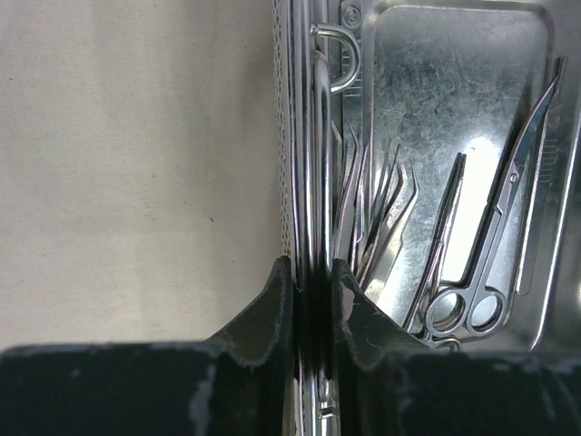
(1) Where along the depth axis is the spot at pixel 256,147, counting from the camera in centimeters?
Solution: 17.2
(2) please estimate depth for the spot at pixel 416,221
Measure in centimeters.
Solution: 18.4
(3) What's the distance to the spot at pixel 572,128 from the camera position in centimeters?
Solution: 18.9
